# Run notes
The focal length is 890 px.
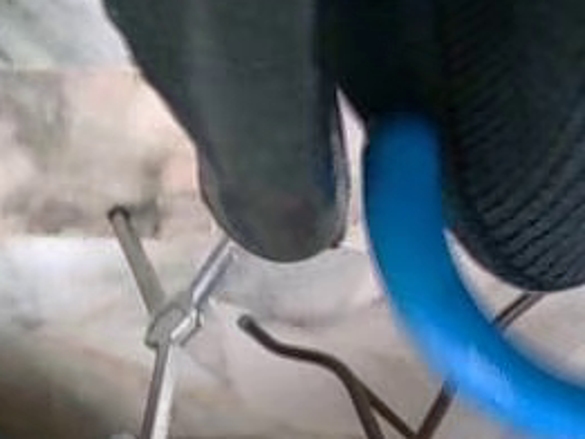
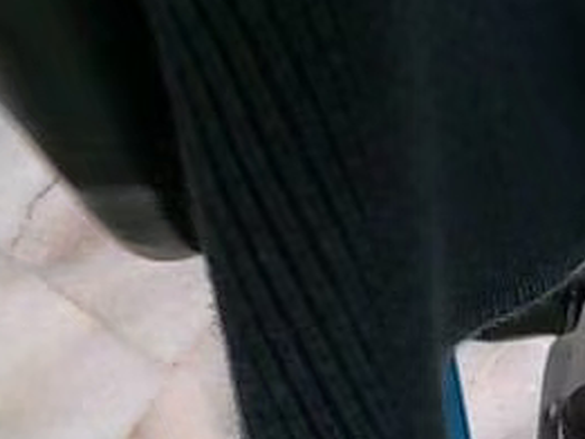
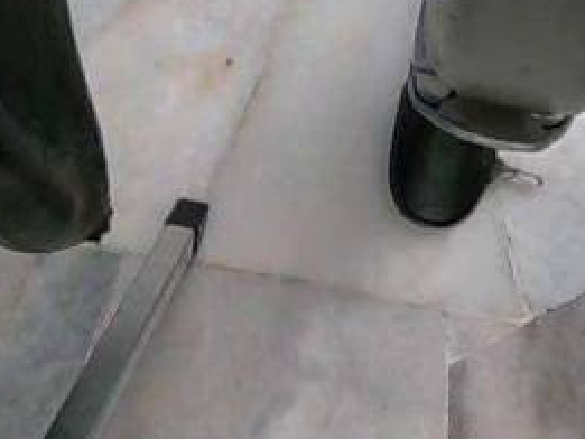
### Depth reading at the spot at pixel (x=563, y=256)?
2.0 ft

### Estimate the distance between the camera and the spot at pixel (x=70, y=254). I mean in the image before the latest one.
2.8 ft

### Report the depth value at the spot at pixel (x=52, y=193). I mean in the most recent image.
0.3 ft

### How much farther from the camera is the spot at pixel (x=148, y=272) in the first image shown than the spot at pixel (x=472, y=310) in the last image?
1.8 ft

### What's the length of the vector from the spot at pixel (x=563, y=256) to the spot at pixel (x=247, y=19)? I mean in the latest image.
0.9 ft

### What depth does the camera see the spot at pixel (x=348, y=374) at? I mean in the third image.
2.0 ft

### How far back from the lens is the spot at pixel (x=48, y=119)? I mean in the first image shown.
4.0 ft

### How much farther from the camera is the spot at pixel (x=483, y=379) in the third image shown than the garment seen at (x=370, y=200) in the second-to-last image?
1.8 ft

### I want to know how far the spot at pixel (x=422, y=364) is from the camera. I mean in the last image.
2.0 ft

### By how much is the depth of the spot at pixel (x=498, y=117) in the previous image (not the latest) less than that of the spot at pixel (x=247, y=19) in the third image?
1.8 ft

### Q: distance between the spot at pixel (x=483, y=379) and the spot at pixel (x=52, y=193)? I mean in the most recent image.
1.8 ft

